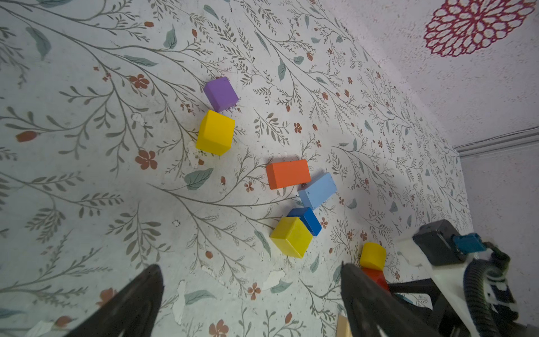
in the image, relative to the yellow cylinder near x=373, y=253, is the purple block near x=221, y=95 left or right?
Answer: Left
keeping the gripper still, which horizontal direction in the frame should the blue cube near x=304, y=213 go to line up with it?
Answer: Left
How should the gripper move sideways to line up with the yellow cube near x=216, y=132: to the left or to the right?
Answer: Left
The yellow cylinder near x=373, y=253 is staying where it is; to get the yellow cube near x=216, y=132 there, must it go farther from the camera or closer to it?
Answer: Farther
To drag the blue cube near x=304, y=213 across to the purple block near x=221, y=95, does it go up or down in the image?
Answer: Up
